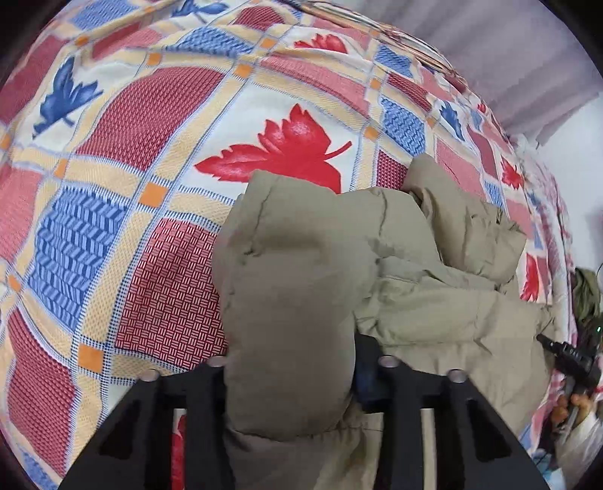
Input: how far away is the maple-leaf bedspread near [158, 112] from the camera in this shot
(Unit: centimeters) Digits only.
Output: 15.5
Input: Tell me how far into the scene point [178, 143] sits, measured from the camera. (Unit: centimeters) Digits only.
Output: 15.6
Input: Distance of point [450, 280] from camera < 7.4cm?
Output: Nope
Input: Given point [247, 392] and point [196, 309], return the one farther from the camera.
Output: point [196, 309]
